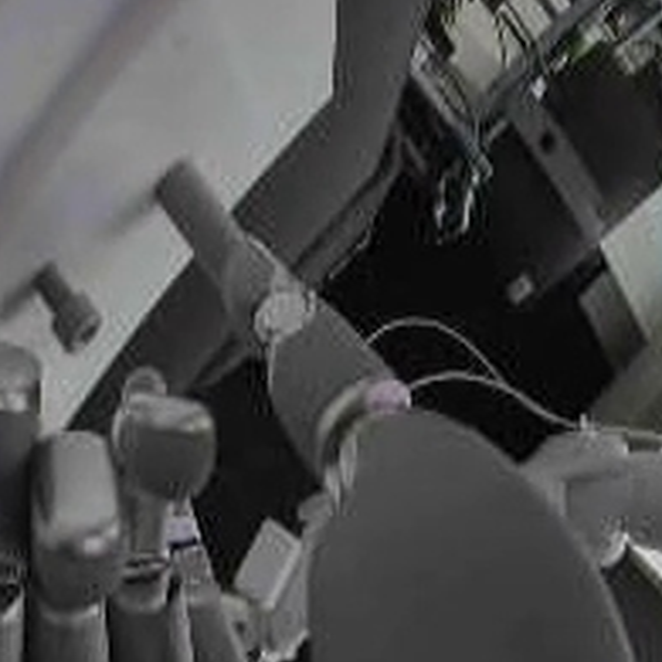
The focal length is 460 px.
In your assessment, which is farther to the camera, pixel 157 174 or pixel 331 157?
pixel 331 157

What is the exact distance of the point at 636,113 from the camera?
3.118 ft

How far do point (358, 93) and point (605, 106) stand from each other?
0.998 metres

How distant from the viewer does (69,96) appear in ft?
0.277

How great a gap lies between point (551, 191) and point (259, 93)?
1095mm

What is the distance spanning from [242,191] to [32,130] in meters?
0.160

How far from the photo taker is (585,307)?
345.2cm

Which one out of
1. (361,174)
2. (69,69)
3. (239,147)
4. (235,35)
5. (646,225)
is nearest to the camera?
(69,69)

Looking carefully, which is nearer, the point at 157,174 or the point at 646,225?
the point at 157,174

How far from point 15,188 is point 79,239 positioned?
0.039 meters

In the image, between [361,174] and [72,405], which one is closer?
[72,405]

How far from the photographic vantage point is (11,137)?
7.6 cm

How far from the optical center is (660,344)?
3.147 meters

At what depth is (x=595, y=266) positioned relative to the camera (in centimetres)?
339.2

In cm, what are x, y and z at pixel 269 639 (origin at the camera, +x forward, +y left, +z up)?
(27.7, 3.8, -16.7)

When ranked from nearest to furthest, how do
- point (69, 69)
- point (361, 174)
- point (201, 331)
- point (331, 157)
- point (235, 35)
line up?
point (69, 69)
point (235, 35)
point (331, 157)
point (201, 331)
point (361, 174)

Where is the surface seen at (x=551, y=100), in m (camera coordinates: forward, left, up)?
(1.046, -0.544, 0.467)

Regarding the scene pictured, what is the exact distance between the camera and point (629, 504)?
1.357ft

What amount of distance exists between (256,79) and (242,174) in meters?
0.068

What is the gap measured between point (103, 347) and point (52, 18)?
0.563 feet

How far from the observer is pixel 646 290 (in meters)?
3.272

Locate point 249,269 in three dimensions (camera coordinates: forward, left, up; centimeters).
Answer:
(12.8, 2.2, 1.4)

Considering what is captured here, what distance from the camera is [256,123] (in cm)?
18.3
